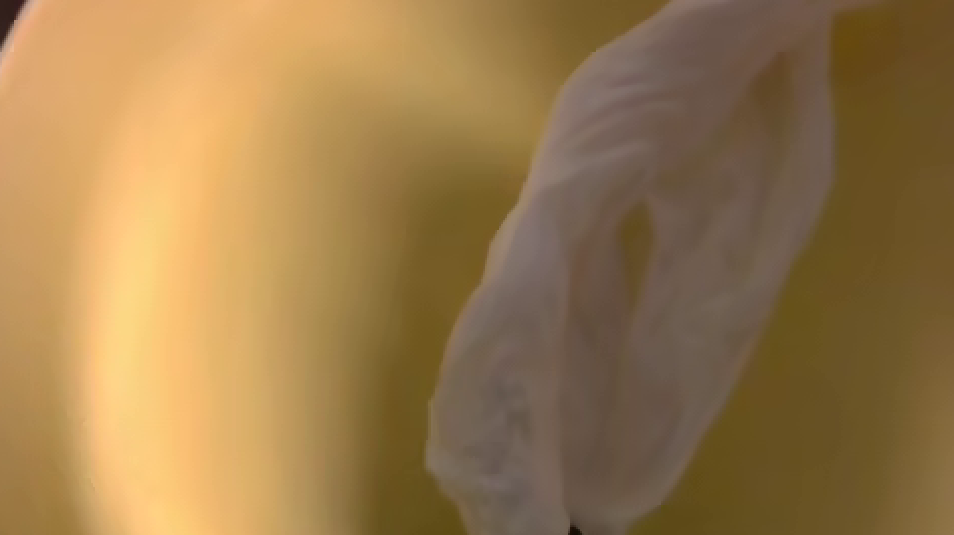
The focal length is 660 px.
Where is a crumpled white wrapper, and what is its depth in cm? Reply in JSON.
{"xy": [615, 352], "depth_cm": 9.6}
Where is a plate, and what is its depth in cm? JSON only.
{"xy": [188, 352], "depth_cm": 10.5}
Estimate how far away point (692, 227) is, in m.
0.093
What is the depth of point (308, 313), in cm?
10.4
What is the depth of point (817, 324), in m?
0.094
